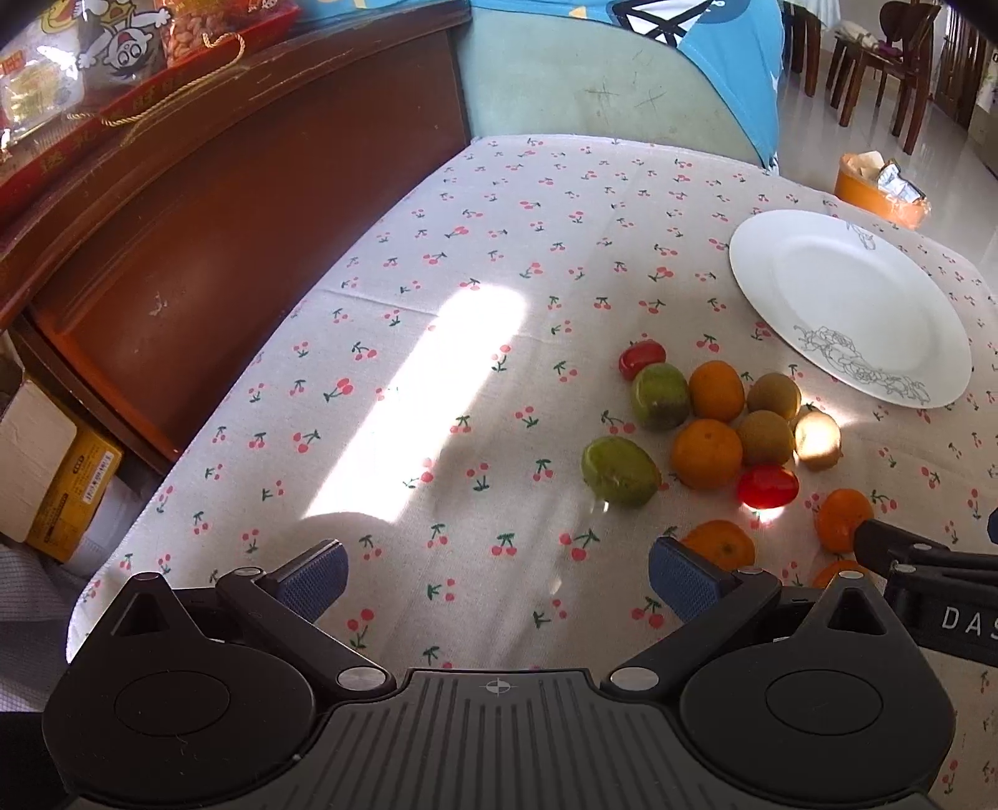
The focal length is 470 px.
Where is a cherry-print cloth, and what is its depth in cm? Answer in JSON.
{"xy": [417, 417], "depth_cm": 24.2}
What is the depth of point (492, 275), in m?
0.297
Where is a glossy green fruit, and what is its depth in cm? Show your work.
Pixel: (622, 473)
Endpoints: (590, 443), (647, 500)
Size in pixels = sqrt((647 - 590)^2 + (500 - 443)^2) = 81 px
Actual size ≈ 3.5 cm
Distance from the camera = focal length * actual size / size in pixels = 470 * 3.5 / 81 = 20.3 cm
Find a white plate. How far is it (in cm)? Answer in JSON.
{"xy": [840, 293], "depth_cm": 25.8}
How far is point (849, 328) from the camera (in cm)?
23.9
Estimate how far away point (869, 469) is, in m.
0.191
